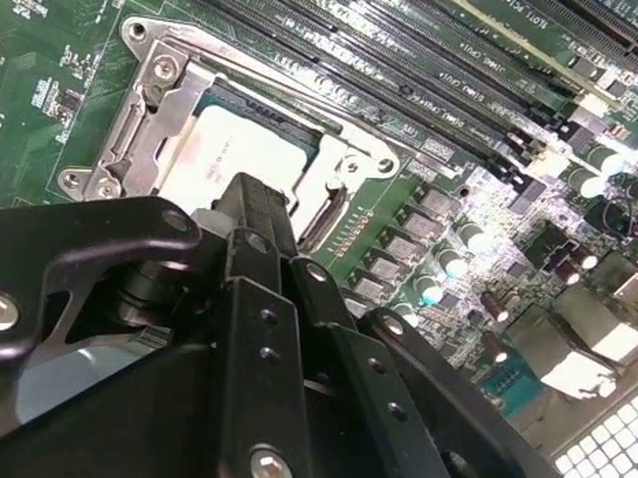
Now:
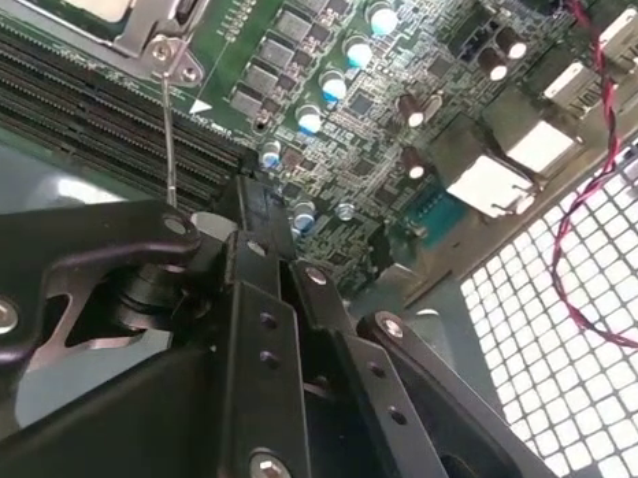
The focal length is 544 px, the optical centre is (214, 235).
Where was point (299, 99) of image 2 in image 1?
[394, 298]
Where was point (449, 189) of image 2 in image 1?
[542, 379]
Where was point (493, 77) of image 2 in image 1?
[569, 282]
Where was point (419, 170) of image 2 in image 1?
[503, 355]
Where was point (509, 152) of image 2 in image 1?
[594, 347]
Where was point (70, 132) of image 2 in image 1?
hidden
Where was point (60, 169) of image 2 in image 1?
hidden
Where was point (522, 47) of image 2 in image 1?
[593, 259]
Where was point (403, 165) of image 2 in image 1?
[482, 346]
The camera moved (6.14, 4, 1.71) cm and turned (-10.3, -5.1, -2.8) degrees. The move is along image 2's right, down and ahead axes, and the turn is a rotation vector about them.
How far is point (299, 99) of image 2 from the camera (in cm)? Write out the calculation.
Match in image 1: (394, 298)
Lens distortion: small
Corrected for the turn = (394, 298) rotated by (10.3, 5.1, 2.8) degrees = (447, 210)
Disparity in x = 447 - 299 = 148 px
Pixels from centre = 447 - 214 = 233 px
Depth = (focal length * move right - pixels from centre * move ahead) / disparity = (544 * 6.14 - 233 * 1.71) / 148 = (3340.16 - 398.43) / 148 = 2941.73 / 148 = 19.9 cm
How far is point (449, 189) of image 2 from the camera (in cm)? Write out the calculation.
Match in image 1: (542, 379)
Lens distortion: small
Corrected for the turn = (542, 379) rotated by (10.3, 5.1, 2.8) degrees = (594, 301)
Disparity in x = 594 - 449 = 145 px
Pixels from centre = 594 - 214 = 380 px
Depth = (focal length * move right - pixels from centre * move ahead) / disparity = (544 * 6.14 - 380 * 1.71) / 145 = (3340.16 - 649.8) / 145 = 2690.36 / 145 = 18.6 cm
